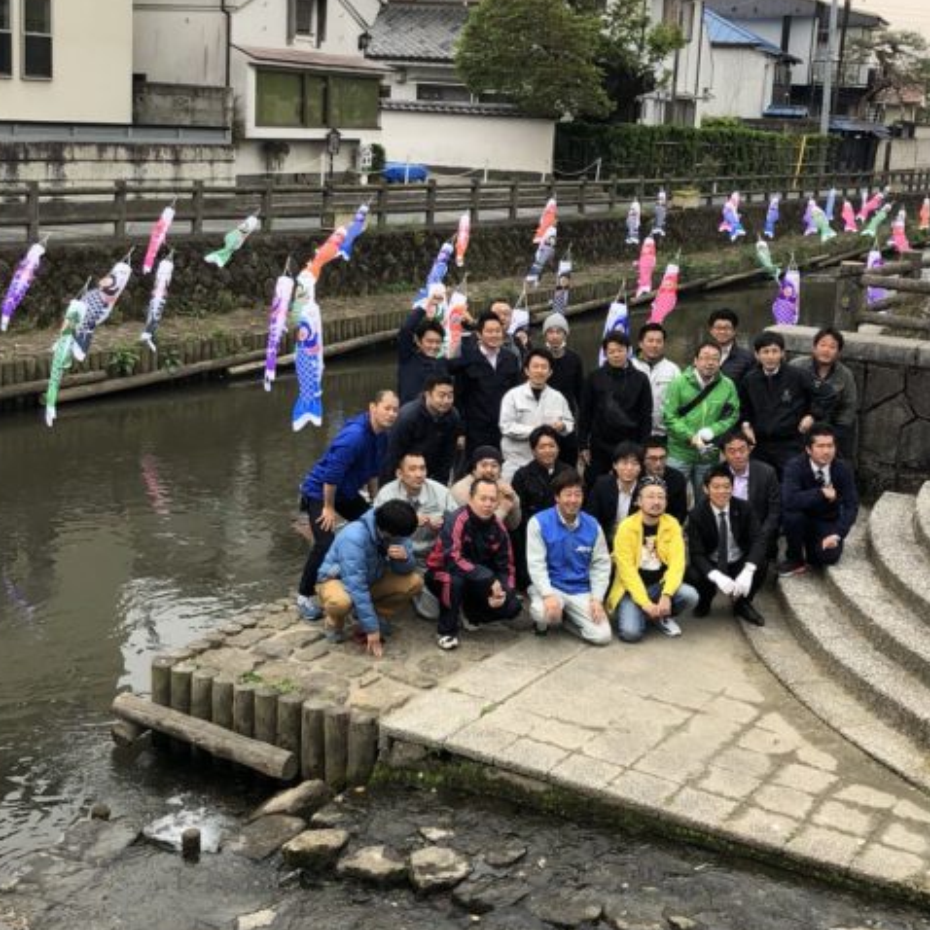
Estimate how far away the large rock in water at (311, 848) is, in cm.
701.2
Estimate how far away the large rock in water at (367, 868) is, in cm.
679.5
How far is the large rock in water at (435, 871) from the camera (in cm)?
670.1
